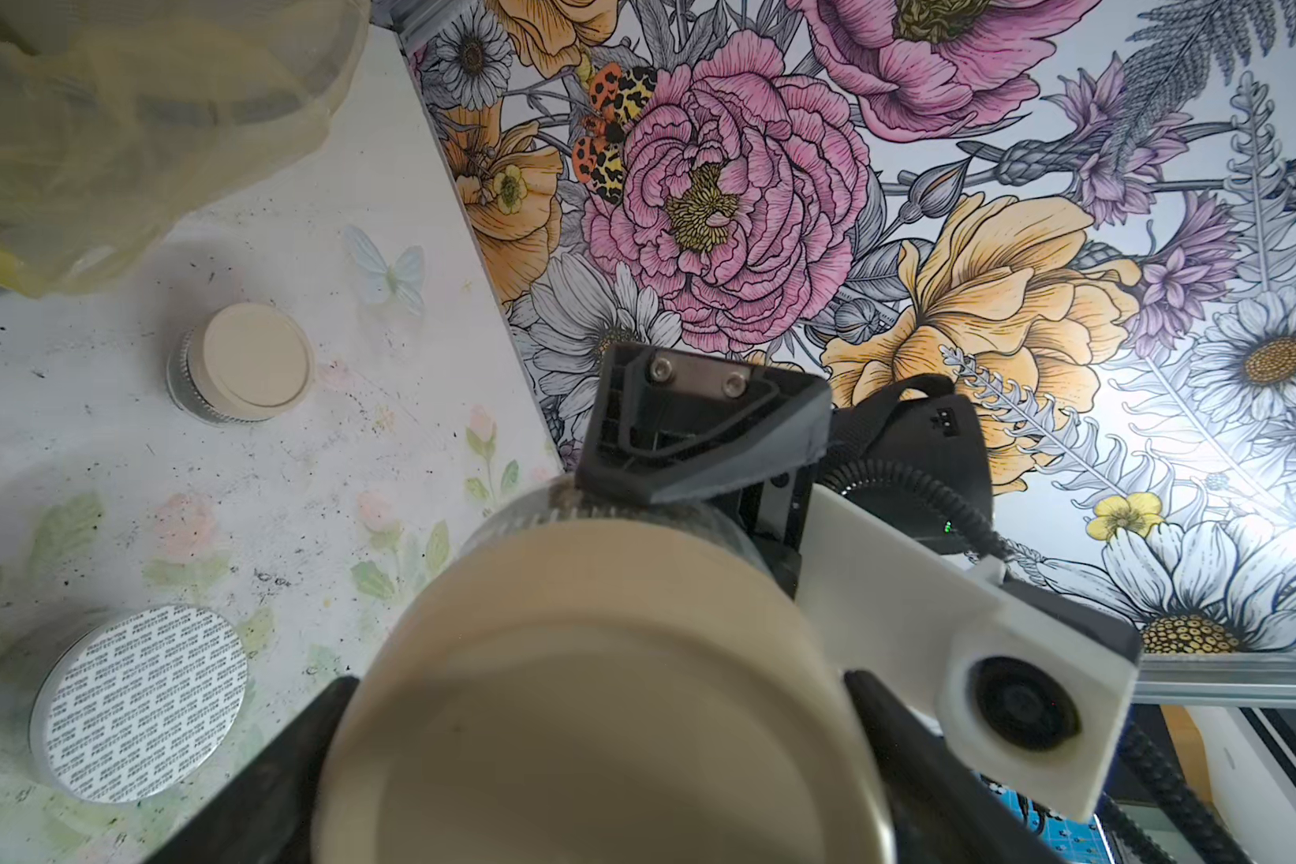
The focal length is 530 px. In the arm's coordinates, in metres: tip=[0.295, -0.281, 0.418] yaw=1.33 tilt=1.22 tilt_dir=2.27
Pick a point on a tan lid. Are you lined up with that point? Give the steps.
Tan lid: pixel (252, 352)
Going straight down, the gripper lands at: (48, 668)
Offset right in the picture ≈ 0.062 m
Offset up in the picture ≈ 0.189 m
Picture right, in the arm's axes = (cos(yaw), sin(yaw)) = (cos(1.33), sin(1.33)) = (0.238, 0.971)
Picture up, in the arm's axes = (-sin(yaw), cos(yaw)) = (-0.971, 0.238)
Move = offset right × picture right + offset up × picture up = 0.062 × (0.238, 0.971) + 0.189 × (-0.971, 0.238) = (-0.169, 0.105) m
Target = tip + move = (0.295, -0.281) + (-0.169, 0.105) = (0.126, -0.176) m
Length of the move = √((-0.169)² + 0.105²) = 0.199 m
Lined up (within 0.02 m)? 0.199 ≥ 0.02, so no
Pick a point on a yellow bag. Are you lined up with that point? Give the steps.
Yellow bag: pixel (95, 89)
Going straight down, the gripper lands at: (48, 668)
Offset right in the picture ≈ -0.077 m (measured in the arm's xy plane; from this camera angle, the point appears right of the landing spot)
Offset up in the picture ≈ 0.149 m
Picture right, in the arm's axes = (cos(yaw), sin(yaw)) = (cos(1.33), sin(1.33)) = (0.238, 0.971)
Picture up, in the arm's axes = (-sin(yaw), cos(yaw)) = (-0.971, 0.238)
Move = offset right × picture right + offset up × picture up = -0.077 × (0.238, 0.971) + 0.149 × (-0.971, 0.238) = (-0.163, -0.039) m
Target = tip + move = (0.295, -0.281) + (-0.163, -0.039) = (0.132, -0.320) m
Length of the move = √((-0.163)² + (-0.039)²) = 0.168 m
Lined up (within 0.02 m)? 0.168 ≥ 0.02, so no
